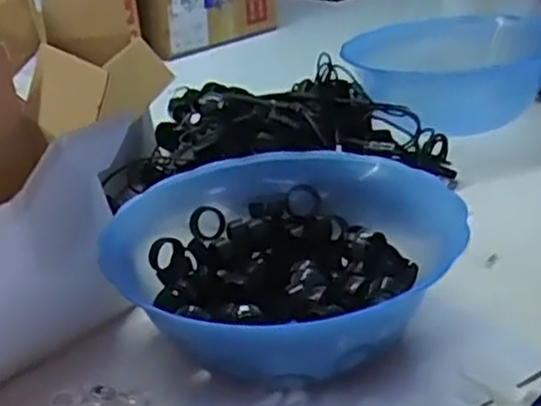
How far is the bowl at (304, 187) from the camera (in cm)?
51.2
